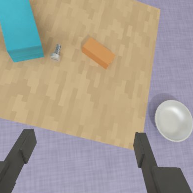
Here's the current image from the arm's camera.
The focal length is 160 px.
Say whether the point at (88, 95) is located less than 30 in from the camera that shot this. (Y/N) Y.
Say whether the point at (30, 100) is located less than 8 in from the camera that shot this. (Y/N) N.
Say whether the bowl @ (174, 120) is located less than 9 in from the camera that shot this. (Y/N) N.
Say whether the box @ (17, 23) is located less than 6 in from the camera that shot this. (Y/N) N.
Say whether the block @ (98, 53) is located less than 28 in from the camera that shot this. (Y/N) Y.
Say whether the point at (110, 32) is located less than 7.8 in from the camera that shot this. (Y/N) N.
